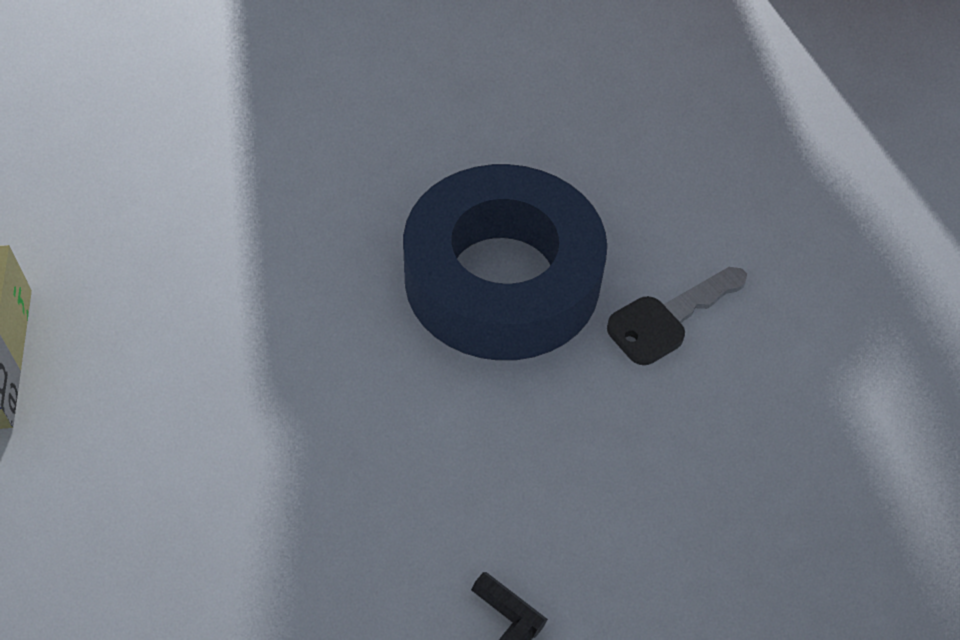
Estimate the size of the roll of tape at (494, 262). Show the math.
Physical size ~ 5.9 cm
Endpoints: (404, 262), (605, 262)
Size in the image = 605 - 404 = 201 px
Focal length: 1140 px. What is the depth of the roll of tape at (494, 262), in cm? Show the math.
Distance from the camera = focal length * physical size / size in the image = 1140 * 5.9 / 201 = 33.5 cm
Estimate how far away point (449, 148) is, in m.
0.383
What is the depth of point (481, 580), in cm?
29.1
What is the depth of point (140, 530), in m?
0.302
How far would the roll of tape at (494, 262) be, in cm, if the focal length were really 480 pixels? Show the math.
Distance from the camera = focal length * physical size / size in the image = 480 * 5.9 / 201 = 14.1 cm
